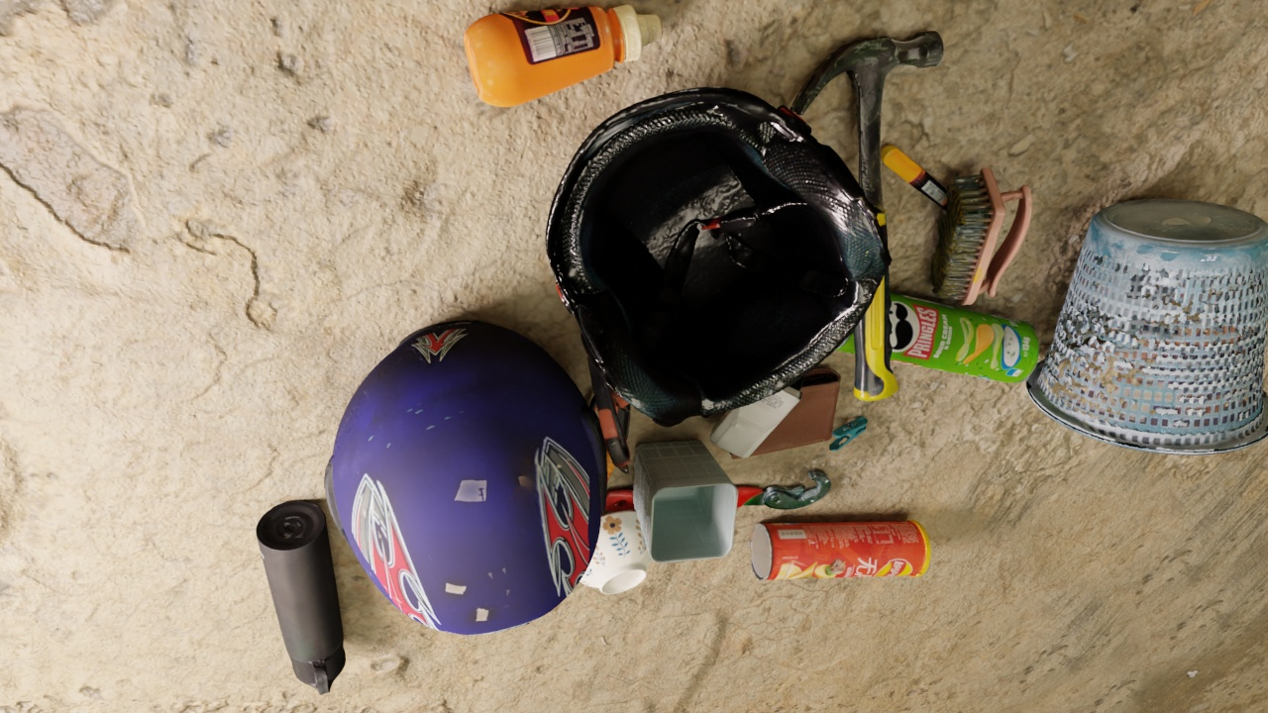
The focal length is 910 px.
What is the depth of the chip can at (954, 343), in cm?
92.7
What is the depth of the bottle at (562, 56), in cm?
68.5
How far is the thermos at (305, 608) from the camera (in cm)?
98.5
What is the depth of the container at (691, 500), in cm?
96.4
